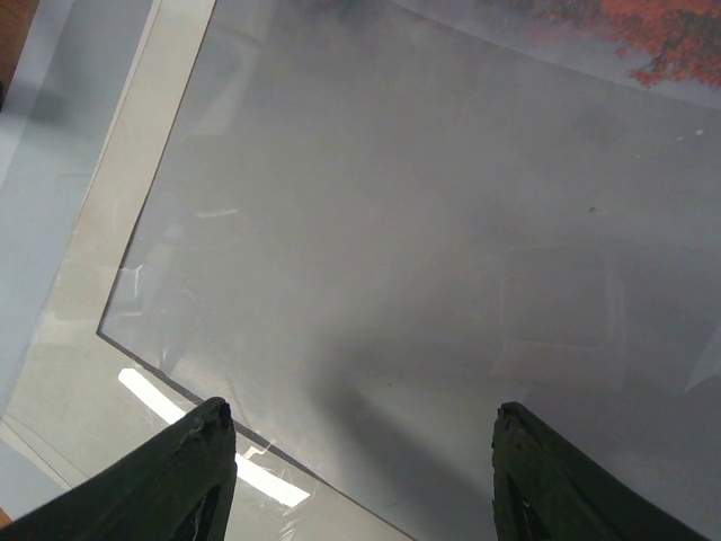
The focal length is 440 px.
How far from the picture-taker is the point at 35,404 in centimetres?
15.0

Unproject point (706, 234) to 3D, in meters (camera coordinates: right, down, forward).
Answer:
(0.068, -0.007, 0.085)

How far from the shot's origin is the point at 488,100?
0.102m

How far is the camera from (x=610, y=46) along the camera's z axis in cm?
9.3

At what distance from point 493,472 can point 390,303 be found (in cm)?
4.4

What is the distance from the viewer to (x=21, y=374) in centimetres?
15.4

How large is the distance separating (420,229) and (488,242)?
16 mm

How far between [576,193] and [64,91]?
16.9cm

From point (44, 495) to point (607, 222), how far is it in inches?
7.39

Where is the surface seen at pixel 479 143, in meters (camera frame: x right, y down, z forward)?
(0.028, -0.029, 0.102)

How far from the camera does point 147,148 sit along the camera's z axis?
0.139m

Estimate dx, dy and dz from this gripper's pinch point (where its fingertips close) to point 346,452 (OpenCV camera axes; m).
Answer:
(-0.005, 0.013, 0.014)

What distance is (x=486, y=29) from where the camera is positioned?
0.337ft

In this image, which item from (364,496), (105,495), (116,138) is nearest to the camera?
(105,495)

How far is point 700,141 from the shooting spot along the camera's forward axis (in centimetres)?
8.6

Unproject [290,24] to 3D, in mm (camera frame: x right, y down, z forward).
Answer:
(-20, -68, 122)

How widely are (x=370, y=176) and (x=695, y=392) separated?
3.26 inches

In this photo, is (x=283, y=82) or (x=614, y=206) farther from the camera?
(x=283, y=82)

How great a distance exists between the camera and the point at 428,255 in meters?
0.105

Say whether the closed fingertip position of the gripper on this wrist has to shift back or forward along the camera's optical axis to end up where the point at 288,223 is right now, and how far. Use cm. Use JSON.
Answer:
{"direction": "forward", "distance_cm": 2.3}

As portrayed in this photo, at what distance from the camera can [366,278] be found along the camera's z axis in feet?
0.361

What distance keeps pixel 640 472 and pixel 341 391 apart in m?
0.066

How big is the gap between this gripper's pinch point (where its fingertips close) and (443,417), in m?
0.019

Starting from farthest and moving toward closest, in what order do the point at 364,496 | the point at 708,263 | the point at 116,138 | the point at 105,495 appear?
the point at 116,138, the point at 364,496, the point at 708,263, the point at 105,495

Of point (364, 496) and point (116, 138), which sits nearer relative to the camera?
point (364, 496)

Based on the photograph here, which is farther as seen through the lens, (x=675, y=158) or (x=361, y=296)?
(x=361, y=296)

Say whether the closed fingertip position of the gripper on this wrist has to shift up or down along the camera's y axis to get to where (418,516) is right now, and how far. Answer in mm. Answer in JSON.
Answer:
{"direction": "down", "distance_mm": 25}
